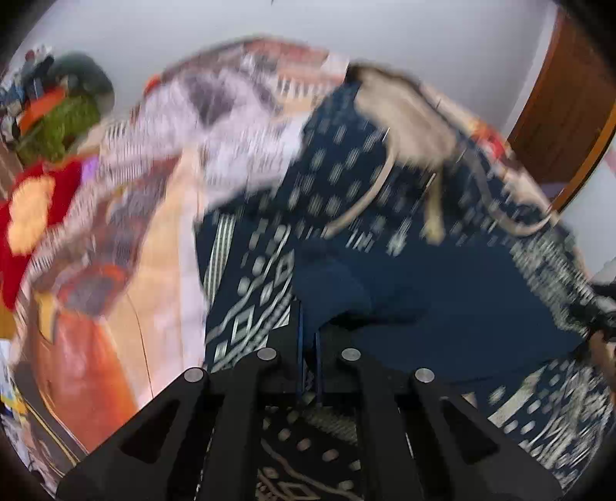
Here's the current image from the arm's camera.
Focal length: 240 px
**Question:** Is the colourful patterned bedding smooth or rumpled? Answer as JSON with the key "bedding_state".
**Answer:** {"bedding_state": "rumpled"}

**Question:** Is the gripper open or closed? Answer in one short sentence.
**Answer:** The gripper is closed.

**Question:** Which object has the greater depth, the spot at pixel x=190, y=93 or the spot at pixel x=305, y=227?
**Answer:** The spot at pixel x=190, y=93.

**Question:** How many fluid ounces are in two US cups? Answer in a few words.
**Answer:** 16 fluid ounces

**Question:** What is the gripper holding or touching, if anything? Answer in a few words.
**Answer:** Dark navy fabric

